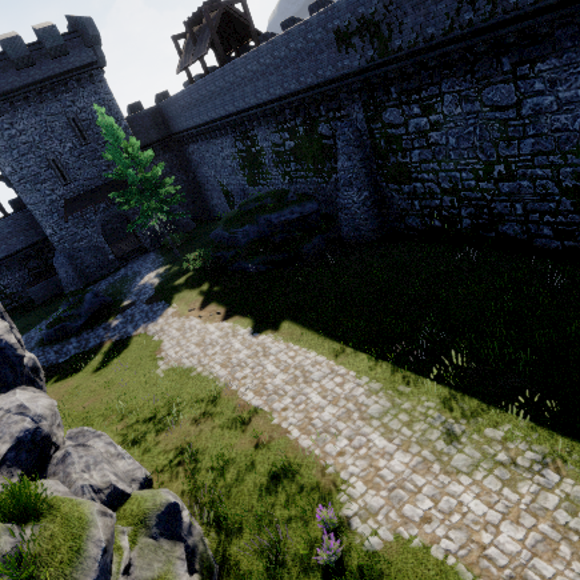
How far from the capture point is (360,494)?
938 cm

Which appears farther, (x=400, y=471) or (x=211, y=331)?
(x=211, y=331)

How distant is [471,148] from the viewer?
55.7ft

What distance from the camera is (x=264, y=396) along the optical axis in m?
13.8

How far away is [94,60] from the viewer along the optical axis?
33590 mm

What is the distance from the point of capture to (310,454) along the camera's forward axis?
11.0m

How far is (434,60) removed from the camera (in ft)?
53.0

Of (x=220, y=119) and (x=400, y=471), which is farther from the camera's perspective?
(x=220, y=119)

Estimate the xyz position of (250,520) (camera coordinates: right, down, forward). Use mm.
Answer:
(-946, 5468, 9660)

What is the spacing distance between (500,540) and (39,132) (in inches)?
1482

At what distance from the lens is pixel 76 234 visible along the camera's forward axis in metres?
35.3

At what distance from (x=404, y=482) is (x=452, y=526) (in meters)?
1.42

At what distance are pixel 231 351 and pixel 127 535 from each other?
9469 mm

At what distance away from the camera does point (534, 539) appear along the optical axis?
7407 mm

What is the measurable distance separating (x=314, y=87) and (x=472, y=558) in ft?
67.7

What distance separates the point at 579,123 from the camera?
44.7 feet

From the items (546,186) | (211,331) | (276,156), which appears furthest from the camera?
(276,156)

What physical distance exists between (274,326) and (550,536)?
40.7 ft

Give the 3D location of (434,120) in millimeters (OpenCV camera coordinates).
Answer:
(5768, -6706, 17742)

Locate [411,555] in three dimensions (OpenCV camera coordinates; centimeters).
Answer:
(234, 512, 782)

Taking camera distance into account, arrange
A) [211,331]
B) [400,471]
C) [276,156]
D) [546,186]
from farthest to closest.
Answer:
[276,156] > [211,331] > [546,186] > [400,471]

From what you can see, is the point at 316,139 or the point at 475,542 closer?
the point at 475,542

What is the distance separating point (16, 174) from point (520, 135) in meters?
33.3
